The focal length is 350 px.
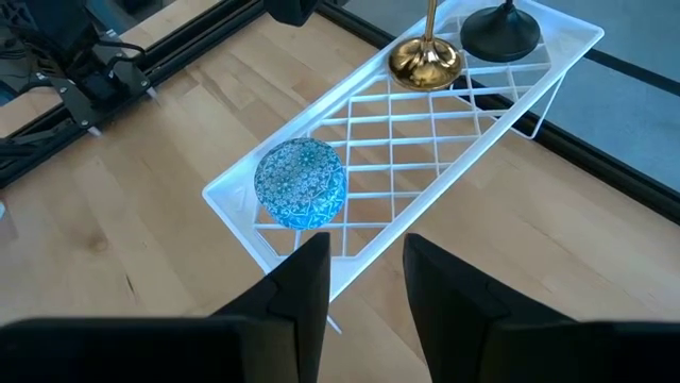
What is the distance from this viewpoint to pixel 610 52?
1512 mm

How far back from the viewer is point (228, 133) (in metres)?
0.51

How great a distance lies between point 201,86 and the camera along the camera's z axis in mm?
566

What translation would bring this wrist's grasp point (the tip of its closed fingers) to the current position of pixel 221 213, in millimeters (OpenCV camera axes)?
(-102, 0, 160)

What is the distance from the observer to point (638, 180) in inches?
14.88

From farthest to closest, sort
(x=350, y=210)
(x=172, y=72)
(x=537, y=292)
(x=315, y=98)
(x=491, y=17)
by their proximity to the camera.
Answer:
(x=172, y=72)
(x=315, y=98)
(x=350, y=210)
(x=537, y=292)
(x=491, y=17)

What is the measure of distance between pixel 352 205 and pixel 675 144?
59.24 inches

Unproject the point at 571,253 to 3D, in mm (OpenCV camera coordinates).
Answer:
(245, 67, 360)

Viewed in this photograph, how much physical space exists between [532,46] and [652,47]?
1760 millimetres

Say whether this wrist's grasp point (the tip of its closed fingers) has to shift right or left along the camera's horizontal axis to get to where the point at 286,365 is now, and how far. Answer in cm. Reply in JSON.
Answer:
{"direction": "left", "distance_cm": 1.9}

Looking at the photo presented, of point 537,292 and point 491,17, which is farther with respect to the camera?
point 537,292

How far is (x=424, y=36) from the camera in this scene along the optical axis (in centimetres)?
30.1

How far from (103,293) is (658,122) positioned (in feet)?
5.94

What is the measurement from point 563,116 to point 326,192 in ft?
4.96

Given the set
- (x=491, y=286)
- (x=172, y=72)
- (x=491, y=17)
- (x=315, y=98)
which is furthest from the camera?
(x=172, y=72)

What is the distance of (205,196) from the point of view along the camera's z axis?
27.3cm

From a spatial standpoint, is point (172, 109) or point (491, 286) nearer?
point (491, 286)

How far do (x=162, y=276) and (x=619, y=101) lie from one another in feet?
5.68

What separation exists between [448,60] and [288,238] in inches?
10.15

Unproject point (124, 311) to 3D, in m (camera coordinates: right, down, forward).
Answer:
(-0.250, 0.141, 0.399)

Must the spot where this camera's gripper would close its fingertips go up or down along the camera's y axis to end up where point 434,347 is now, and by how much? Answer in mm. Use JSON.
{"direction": "down", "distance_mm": 19}

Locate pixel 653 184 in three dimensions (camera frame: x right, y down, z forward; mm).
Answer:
(344, -6, 372)

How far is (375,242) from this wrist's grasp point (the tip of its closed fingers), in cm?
13.5

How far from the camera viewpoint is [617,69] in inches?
57.67

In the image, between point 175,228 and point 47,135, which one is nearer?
point 175,228

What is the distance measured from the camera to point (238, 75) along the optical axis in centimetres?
56.6

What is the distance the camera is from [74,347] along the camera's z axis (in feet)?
0.11
